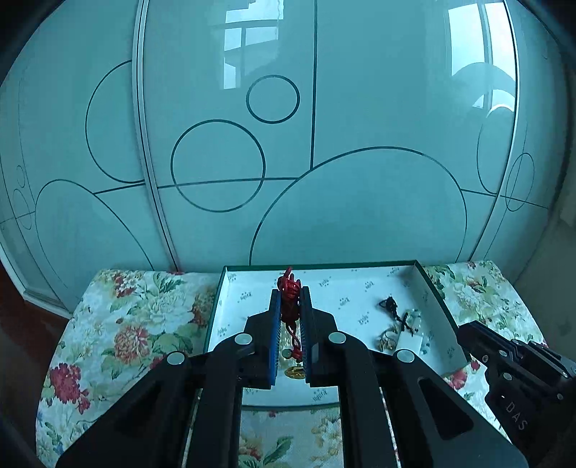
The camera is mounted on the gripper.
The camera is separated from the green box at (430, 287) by 30.2 centimetres.
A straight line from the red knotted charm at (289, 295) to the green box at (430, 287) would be 30.1 centimetres long.
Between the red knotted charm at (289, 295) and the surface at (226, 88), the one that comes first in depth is the red knotted charm at (289, 295).
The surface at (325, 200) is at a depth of 34.7 centimetres.
